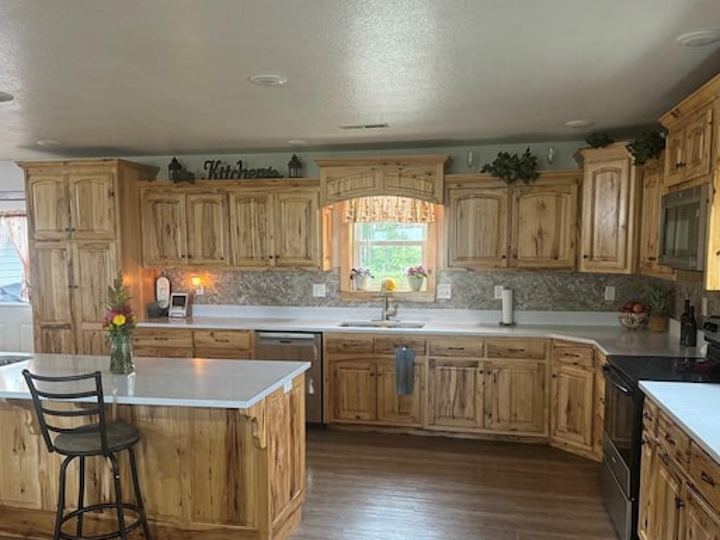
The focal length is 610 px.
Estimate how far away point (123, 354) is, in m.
3.336
